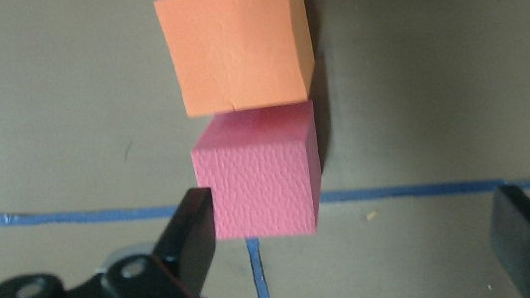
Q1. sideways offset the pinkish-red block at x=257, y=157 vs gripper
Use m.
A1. 0.045 m to the left

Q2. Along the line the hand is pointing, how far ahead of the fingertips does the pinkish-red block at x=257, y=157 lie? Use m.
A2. 0.076 m

